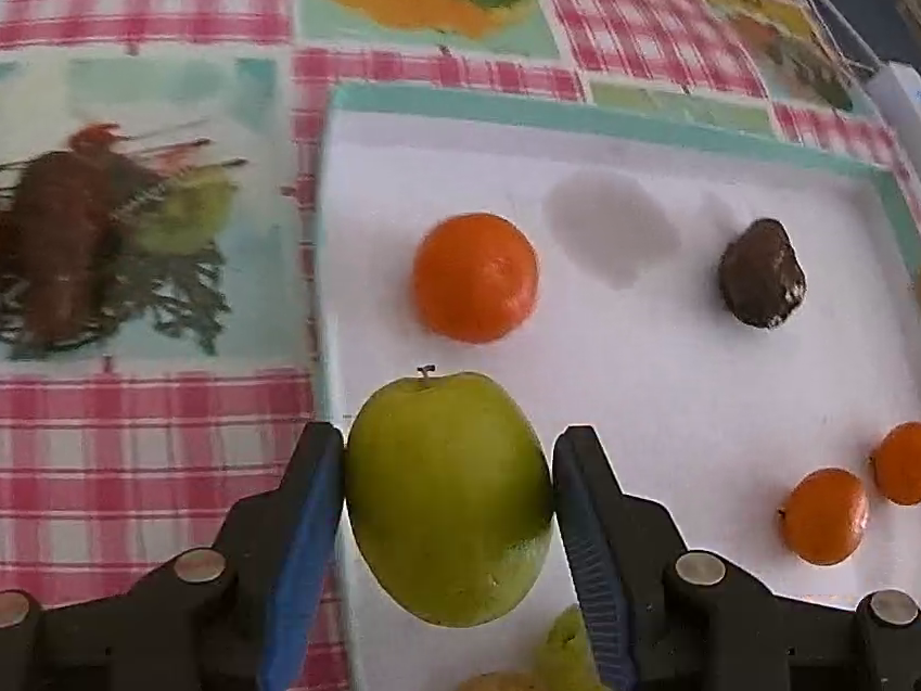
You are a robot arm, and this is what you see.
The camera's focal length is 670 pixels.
I'm curious how wide the orange @ column 474, row 271 is.
It's about 3.7 cm across.
Where along the depth axis is the orange @ column 474, row 271, counting from the camera?
I'd say 18.9 cm.
What's the as-the-crow-flies distance from the orange @ column 474, row 271 to the white tray @ column 710, row 413?
Estimated: 11.2 cm.
Distance of the white tray from the lens?
It's roughly 22.8 cm from the lens.
